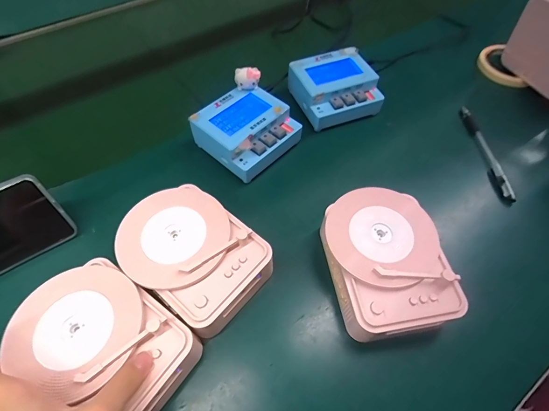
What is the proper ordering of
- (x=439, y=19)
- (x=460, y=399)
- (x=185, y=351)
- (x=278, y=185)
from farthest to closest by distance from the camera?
(x=439, y=19)
(x=278, y=185)
(x=460, y=399)
(x=185, y=351)

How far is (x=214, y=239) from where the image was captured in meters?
0.291

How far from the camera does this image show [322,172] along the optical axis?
17.44 inches

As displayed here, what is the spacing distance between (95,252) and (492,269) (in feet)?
1.391

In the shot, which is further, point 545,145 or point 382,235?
point 545,145

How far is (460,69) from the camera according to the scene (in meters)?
0.514

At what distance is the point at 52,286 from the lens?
10.43 inches

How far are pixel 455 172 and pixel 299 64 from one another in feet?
0.835

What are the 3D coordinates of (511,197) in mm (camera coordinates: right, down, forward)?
(274, -9, 367)

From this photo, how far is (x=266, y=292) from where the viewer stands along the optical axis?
35.8 cm

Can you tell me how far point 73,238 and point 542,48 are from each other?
0.635 meters

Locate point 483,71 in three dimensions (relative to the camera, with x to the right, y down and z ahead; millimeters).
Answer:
(331, -212, 502)

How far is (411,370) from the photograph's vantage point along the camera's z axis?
1.007 feet

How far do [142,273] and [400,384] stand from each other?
0.265 m

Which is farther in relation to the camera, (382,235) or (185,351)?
(382,235)

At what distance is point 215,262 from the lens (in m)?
0.281

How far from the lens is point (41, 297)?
26.0 cm

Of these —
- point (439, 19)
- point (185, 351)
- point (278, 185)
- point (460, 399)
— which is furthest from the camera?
point (439, 19)

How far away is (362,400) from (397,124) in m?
0.339

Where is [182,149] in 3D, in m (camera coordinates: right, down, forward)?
(-0.119, -0.072, 0.408)

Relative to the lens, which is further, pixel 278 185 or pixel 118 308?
pixel 278 185

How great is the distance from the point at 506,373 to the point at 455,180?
222 millimetres

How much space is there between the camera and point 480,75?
0.507 meters
